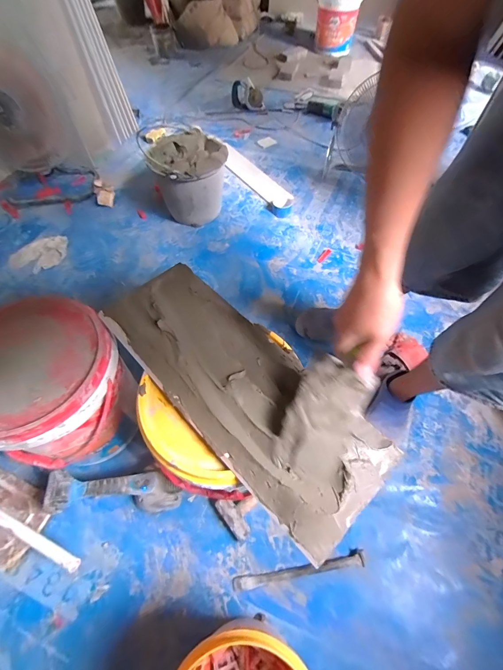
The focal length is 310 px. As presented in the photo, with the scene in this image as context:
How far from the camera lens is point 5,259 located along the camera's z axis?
1190mm

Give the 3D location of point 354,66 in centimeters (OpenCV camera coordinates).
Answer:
(65.9, -172.2, 201.4)

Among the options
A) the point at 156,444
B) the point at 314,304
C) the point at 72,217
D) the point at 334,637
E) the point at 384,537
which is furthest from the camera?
the point at 72,217

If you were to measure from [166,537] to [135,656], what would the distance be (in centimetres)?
20.5

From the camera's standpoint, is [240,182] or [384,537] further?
[240,182]

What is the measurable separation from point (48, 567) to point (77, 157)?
4.926ft

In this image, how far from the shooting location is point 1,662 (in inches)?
24.88

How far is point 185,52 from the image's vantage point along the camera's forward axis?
2.10m

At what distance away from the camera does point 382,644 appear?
0.65 meters

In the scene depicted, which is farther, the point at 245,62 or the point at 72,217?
the point at 245,62

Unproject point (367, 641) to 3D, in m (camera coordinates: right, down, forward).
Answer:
(0.240, 0.635, 0.652)

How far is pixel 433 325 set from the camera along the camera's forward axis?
3.459 ft

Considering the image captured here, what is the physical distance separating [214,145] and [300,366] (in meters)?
1.02

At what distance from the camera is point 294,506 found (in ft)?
1.49

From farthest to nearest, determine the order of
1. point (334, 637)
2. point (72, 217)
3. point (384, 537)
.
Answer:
point (72, 217) > point (384, 537) > point (334, 637)

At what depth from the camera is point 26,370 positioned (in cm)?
61.6

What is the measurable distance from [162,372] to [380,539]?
0.63 m

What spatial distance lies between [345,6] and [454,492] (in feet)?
9.16

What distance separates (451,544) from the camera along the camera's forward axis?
724 millimetres

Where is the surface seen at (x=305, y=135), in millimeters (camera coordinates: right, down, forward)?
(282, -1046, 1649)

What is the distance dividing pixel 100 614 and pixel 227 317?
68.9cm

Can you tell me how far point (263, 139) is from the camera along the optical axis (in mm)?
1652
